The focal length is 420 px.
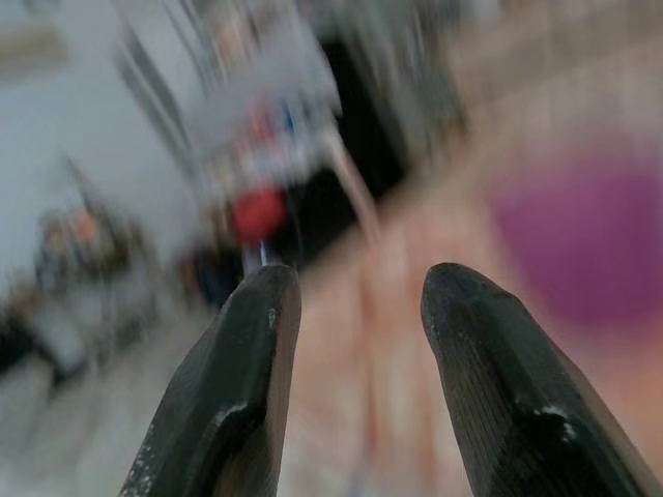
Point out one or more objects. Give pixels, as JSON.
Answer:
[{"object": "cup", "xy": [580, 238]}]

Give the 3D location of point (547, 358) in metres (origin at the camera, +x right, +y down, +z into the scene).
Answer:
(0.032, 0.017, 0.063)

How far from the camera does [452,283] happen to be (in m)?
0.086

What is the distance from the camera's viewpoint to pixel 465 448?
7.5 centimetres

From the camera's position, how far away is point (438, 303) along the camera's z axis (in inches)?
3.43

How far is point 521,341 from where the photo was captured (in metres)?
0.066

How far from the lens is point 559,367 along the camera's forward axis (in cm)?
6.2

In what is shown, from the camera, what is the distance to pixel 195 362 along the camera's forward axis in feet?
0.210

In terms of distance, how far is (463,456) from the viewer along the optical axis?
0.076 m

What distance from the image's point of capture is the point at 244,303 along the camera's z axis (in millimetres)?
73

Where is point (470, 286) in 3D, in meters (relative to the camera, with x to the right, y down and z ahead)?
(0.026, 0.008, 0.082)
